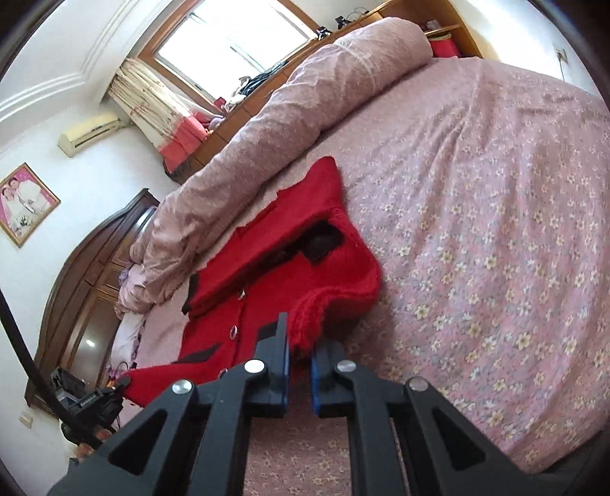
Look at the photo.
For this image, determine the depth of the surface at (239, 237).
A: 0.254 metres
B: 1.145 metres
C: 0.539 metres
Answer: C: 0.539 metres
the depth at the surface at (155, 139)?
A: 1.323 metres
B: 0.521 metres
C: 2.109 metres
D: 0.830 metres
Answer: C: 2.109 metres
I need to know which of the surface at (243, 163) and the surface at (374, 355) is farther from the camera.
A: the surface at (243, 163)
B: the surface at (374, 355)
Answer: A: the surface at (243, 163)
Could you check if the surface at (203, 208) is closer to the camera than 1 metre?
A: No
B: Yes
Answer: B: Yes
Which one is less deep in the scene, the surface at (214, 256) or the surface at (257, 260)?
A: the surface at (257, 260)
B: the surface at (214, 256)
Answer: A: the surface at (257, 260)
Distance from the surface at (214, 256) to the surface at (257, 260)?
A: 0.324 metres
B: 0.187 metres
C: 0.108 metres
Answer: A: 0.324 metres
